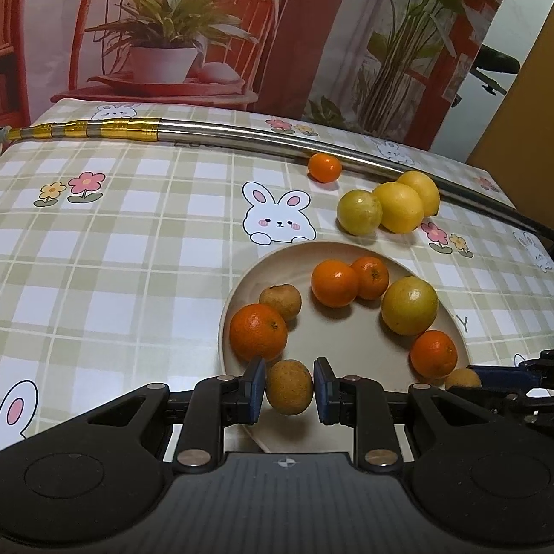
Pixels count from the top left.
With only the camera's flash as light, would the small brown fruit at (279, 301) receive less flash light than the small tangerine at (324, 168)? Format: JSON
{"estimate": "no"}
If the small brown fruit at (279, 301) is dragged toward the yellow-green citrus, which side of the small brown fruit at (279, 301) leads, right or left? Format: JSON
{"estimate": "right"}
Suppose this photo were printed on window glass so it reads correctly from indoors. Seen from outdoors, is the yellow-green citrus to the right or left of the small tangerine at (324, 168)? Format: JSON
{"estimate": "left"}
In image coordinates where y increases downward, which object has the bigger y value: the small tangerine at (324, 168) or the small brown fruit at (279, 301)? Format: JSON
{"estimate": "the small brown fruit"}
Scanning this photo from top to bottom, which of the small tangerine at (324, 168) or the small brown fruit at (279, 301) do you reach last? Format: JSON
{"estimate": "the small brown fruit"}
